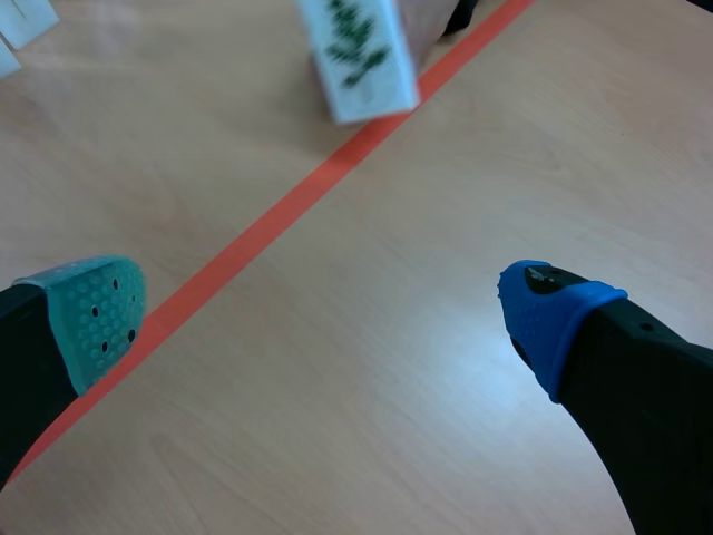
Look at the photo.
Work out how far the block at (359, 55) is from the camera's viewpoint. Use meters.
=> 0.283 meters
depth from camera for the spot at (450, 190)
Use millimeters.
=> 333 millimeters
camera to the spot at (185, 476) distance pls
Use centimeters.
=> 24.3 centimeters
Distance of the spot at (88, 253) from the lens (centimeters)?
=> 29.5 centimeters
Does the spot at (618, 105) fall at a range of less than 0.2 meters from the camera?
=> No
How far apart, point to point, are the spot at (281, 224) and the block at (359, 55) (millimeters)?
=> 125 millimeters
